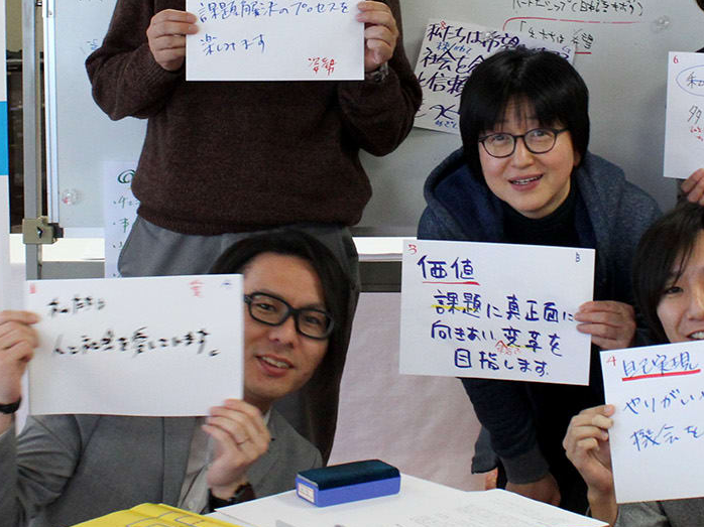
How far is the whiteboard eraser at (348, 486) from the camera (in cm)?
135.9
